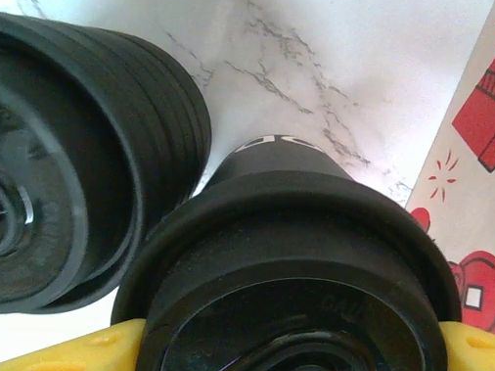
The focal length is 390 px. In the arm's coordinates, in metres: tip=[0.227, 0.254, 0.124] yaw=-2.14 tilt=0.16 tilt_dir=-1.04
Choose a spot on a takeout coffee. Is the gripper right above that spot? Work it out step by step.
Takeout coffee: at (281, 251)
Where the gripper would land: (291, 343)
Offset right in the image ≈ -0.002 m
Offset up in the image ≈ 0.032 m
Image right, in the arm's axes = (cos(yaw), sin(yaw)) = (cos(-2.14), sin(-2.14)) = (-0.539, -0.842)
Image up, in the arm's axes = (-sin(yaw), cos(yaw)) = (0.842, -0.539)
Move = offset right × image right + offset up × image up = -0.002 × (-0.539, -0.842) + 0.032 × (0.842, -0.539) = (0.028, -0.016) m
New position = tip + move = (0.227, 0.254) + (0.028, -0.016) = (0.255, 0.238) m
Length of the move = √(0.028² + (-0.016)²) = 0.032 m
Lined up (within 0.02 m)? 0.032 ≥ 0.02, so no
